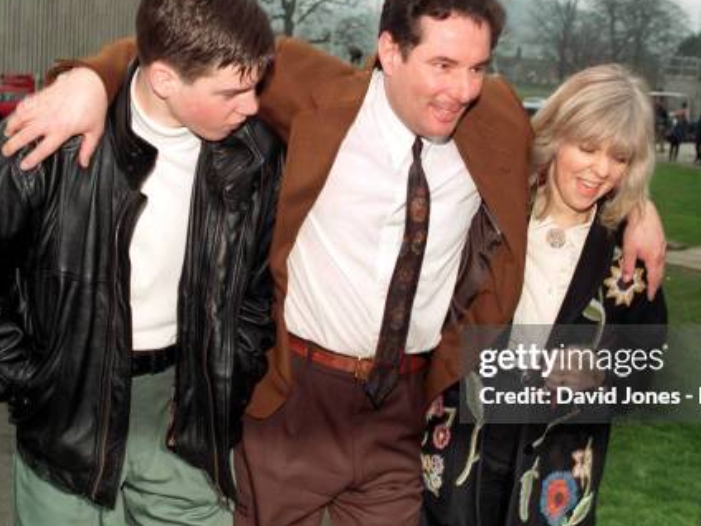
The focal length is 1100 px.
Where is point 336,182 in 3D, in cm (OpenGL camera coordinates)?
(-4, 24, -325)

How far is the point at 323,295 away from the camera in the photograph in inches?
129

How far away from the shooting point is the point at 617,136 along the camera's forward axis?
10.4 feet

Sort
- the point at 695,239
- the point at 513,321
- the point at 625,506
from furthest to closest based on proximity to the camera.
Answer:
the point at 695,239 → the point at 625,506 → the point at 513,321

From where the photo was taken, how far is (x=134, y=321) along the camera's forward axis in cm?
312

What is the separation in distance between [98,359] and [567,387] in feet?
4.54

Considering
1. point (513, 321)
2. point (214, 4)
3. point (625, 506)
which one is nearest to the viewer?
point (214, 4)

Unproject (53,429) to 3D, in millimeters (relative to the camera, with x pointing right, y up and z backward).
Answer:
(-819, -458, -3055)

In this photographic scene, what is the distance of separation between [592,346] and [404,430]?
25.2 inches

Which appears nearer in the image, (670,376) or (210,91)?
(210,91)

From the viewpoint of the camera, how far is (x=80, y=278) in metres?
2.94

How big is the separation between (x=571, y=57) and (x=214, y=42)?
200 ft

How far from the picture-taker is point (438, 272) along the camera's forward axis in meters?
3.32

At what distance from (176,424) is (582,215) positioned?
4.51ft

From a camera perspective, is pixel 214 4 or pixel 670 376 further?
pixel 670 376

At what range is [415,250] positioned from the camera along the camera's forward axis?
3.20m

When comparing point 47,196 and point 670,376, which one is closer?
point 47,196

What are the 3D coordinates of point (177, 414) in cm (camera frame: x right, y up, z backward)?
(-50, -43, -317)

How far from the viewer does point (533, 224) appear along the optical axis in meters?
3.42

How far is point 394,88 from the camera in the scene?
10.5 feet

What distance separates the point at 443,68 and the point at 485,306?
0.74 meters

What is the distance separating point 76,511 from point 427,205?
4.36ft

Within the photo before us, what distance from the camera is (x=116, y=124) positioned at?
3020mm
